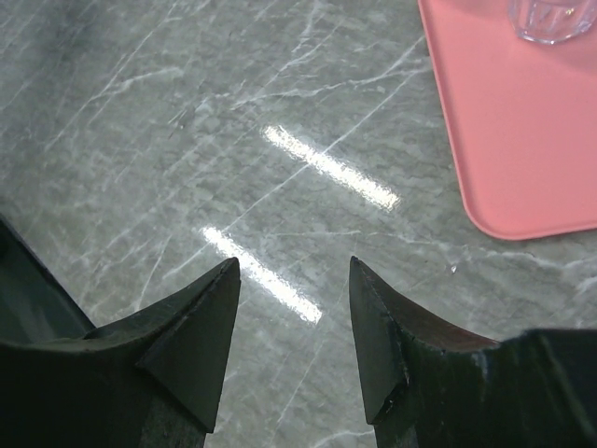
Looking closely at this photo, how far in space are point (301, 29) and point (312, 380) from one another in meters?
0.348

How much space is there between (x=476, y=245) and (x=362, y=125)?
0.146 meters

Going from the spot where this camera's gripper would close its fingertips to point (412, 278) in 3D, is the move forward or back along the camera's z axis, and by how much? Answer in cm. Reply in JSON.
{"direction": "forward", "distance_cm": 15.6}

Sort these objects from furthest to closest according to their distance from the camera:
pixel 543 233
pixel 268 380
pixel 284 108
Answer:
1. pixel 284 108
2. pixel 268 380
3. pixel 543 233

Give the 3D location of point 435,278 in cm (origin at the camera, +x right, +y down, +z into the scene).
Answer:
(10.6, 4.6, 29.9)

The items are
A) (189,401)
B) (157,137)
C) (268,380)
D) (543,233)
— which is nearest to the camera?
(189,401)

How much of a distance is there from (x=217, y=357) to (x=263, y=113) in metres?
0.314

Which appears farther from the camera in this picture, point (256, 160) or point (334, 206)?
point (256, 160)

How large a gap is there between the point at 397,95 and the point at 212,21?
0.253m

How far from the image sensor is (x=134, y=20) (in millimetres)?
487

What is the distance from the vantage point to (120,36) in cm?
49.3

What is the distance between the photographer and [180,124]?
1.402ft

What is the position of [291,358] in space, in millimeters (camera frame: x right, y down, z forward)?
(-13, 125, 334)

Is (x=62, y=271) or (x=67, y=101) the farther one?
(x=67, y=101)

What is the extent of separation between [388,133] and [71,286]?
423 mm

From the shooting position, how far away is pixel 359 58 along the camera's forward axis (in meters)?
0.353

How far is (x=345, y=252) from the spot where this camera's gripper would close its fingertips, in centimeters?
18.6

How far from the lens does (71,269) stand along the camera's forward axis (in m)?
0.462

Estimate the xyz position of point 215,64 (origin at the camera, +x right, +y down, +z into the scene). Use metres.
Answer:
(-0.104, -0.181, 0.421)

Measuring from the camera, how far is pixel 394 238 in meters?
0.316

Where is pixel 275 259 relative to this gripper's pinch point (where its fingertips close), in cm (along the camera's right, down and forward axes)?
(-2.4, 1.7, 20.6)

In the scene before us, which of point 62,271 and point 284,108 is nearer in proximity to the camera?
point 284,108

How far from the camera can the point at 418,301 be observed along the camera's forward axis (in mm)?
301

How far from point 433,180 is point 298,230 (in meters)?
0.130

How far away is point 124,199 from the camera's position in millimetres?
444

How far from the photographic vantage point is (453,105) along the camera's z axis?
0.309 m

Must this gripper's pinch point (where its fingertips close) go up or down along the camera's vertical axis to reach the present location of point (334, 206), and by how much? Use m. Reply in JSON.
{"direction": "up", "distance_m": 0.033}
